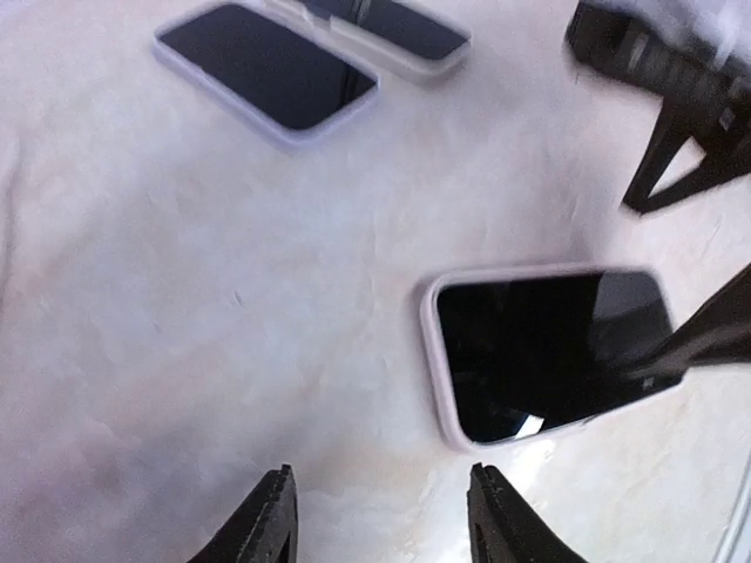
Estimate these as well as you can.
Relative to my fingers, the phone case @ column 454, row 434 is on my right.
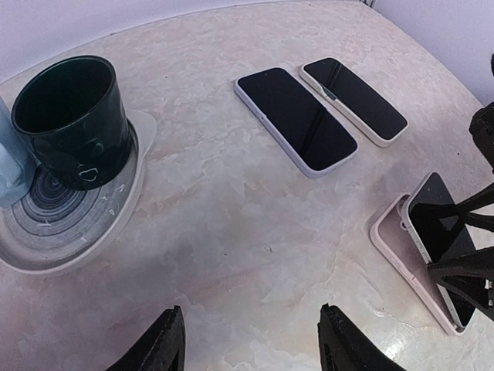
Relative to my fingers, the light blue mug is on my left.
